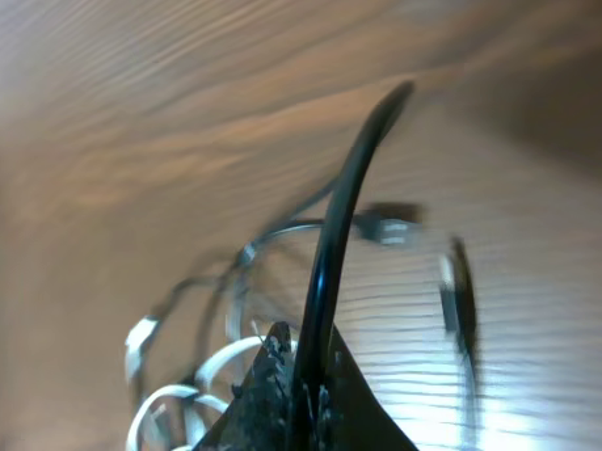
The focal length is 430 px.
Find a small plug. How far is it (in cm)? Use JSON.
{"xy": [388, 223], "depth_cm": 20.4}
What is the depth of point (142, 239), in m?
0.298
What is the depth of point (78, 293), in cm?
34.1
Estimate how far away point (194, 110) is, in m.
0.269
